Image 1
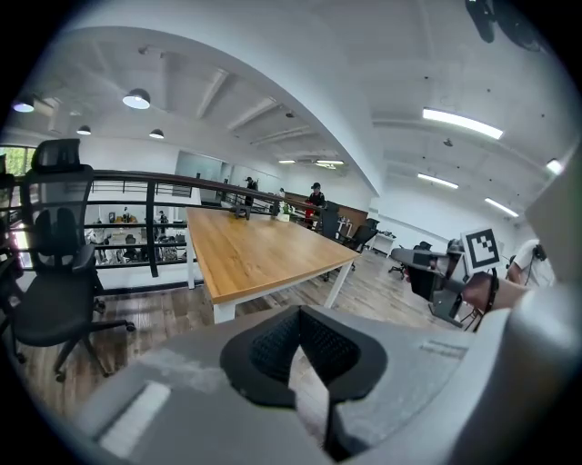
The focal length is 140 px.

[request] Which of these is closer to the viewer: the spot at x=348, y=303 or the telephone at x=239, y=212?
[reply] The telephone at x=239, y=212
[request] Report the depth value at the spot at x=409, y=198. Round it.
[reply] Approximately 4.2 m
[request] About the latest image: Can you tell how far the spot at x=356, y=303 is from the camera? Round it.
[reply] Approximately 1.6 m
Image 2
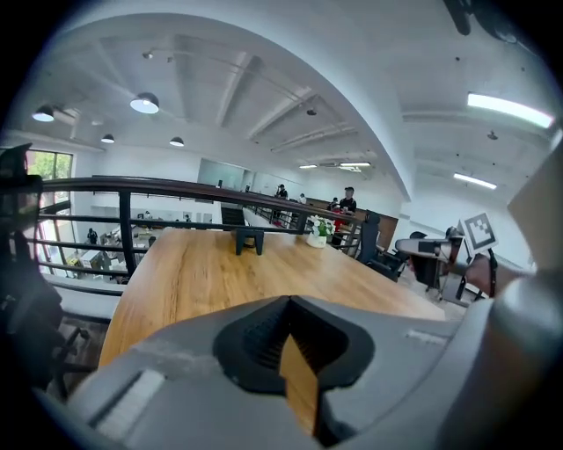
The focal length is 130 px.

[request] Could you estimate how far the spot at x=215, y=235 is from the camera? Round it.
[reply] Approximately 0.7 m
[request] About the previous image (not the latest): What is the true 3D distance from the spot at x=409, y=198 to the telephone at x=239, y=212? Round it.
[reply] Approximately 5.9 m
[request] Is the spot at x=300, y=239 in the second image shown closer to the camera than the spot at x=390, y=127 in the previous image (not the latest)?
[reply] Yes
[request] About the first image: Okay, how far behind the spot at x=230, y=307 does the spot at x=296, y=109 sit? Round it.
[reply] Approximately 1.0 m
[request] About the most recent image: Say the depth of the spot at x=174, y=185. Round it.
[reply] Approximately 0.6 m
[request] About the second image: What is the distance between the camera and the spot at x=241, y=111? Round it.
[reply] Approximately 3.5 m
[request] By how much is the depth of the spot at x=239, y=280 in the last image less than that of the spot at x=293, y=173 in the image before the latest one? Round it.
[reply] 6.7 m
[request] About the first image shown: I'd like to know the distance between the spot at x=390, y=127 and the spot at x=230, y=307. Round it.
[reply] Approximately 4.1 m
